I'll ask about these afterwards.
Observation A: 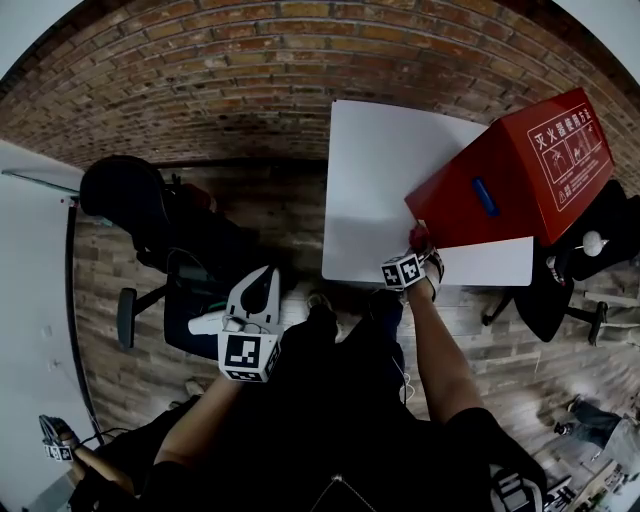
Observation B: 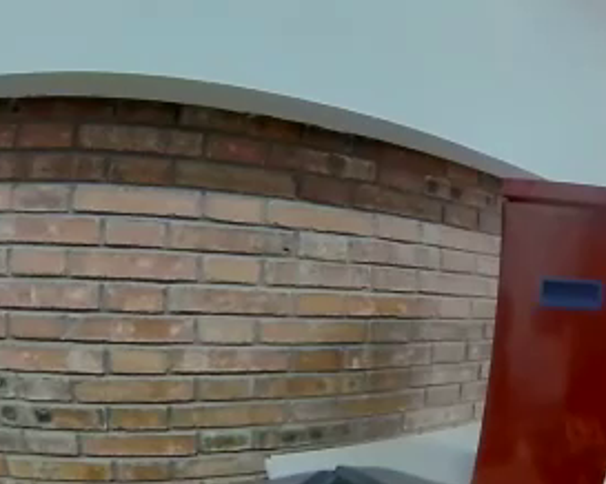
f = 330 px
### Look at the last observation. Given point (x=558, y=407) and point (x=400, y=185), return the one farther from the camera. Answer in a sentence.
I'd go with point (x=400, y=185).

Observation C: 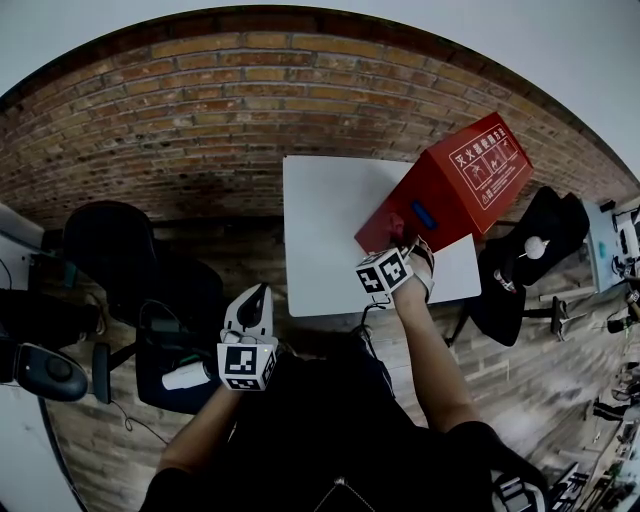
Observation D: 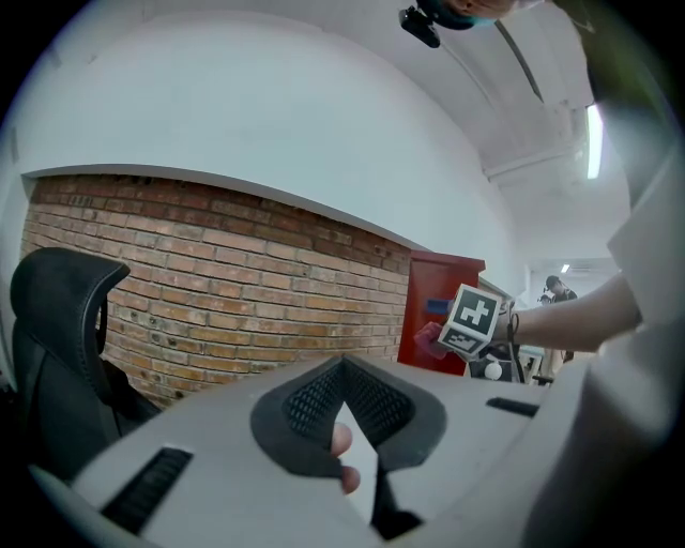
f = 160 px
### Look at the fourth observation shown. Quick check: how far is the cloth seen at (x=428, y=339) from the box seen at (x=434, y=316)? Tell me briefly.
About 3.0 inches.

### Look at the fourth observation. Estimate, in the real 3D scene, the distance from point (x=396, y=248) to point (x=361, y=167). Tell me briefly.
18.1 inches

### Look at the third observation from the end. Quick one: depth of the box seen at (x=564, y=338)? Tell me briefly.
Approximately 12.7 inches.

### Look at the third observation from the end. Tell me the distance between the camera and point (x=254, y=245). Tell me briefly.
Looks like 25.3 inches.

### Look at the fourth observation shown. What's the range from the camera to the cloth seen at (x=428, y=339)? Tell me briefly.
12.5 inches, roughly.

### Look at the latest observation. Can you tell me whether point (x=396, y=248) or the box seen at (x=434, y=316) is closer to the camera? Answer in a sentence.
That would be the box seen at (x=434, y=316).

